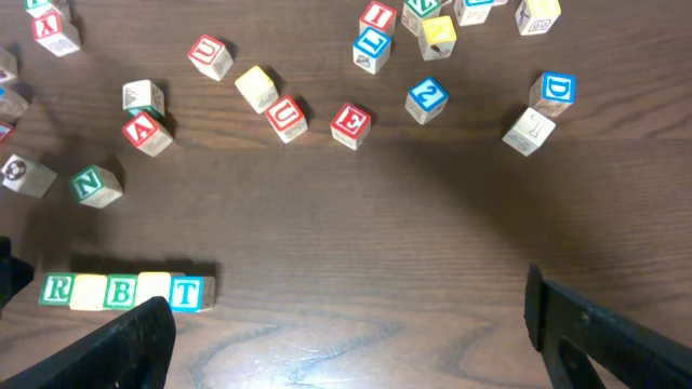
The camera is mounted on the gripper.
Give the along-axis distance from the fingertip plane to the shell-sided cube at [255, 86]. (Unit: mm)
The remaining forward travel before the fingers are even with the shell-sided cube at [255, 86] is 298 millimeters.
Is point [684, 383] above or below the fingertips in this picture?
In the picture, point [684, 383] is below the fingertips.
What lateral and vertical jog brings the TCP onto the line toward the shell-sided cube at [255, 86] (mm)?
The sideways and vertical offset from the gripper's axis to the shell-sided cube at [255, 86] is 91 millimeters to the left and 21 millimeters up.
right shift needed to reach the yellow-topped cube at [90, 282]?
No
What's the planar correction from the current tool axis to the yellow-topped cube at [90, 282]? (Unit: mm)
Aligning the claw with the yellow-topped cube at [90, 282] in the end effector's frame takes 231 millimeters to the left and 135 millimeters down.
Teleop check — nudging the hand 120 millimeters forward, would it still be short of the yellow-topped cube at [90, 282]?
Yes
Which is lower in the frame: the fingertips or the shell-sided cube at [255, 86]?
In the frame, the fingertips appear lower than the shell-sided cube at [255, 86].
